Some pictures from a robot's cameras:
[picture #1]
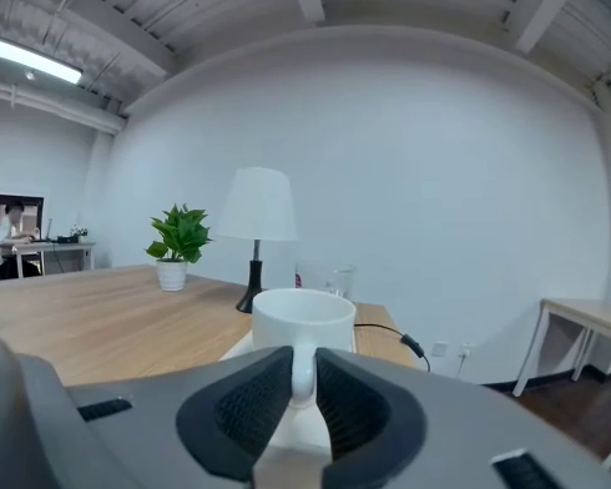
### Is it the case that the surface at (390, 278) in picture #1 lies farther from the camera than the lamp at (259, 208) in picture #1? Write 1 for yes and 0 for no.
1

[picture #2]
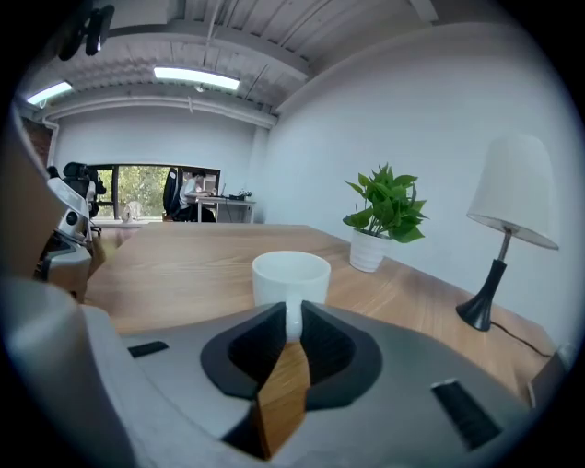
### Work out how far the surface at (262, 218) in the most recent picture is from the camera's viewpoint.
Around 2662 mm.

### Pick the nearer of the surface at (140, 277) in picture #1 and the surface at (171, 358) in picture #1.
The surface at (171, 358) in picture #1.

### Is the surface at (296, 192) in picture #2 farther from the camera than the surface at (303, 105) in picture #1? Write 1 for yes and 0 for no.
1

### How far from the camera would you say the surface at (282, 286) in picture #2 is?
Around 110 mm.

